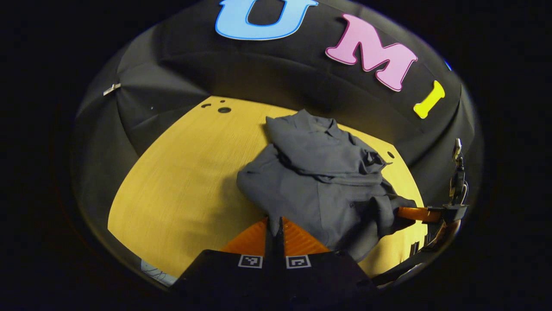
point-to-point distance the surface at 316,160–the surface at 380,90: 18.0 inches
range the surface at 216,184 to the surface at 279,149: 7.1 inches
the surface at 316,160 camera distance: 13.2 inches
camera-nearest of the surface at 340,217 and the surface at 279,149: the surface at 340,217
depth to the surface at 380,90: 14.7 inches
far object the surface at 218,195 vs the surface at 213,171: the surface at 213,171
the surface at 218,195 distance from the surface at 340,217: 10.6 inches
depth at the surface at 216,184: 10.6 inches
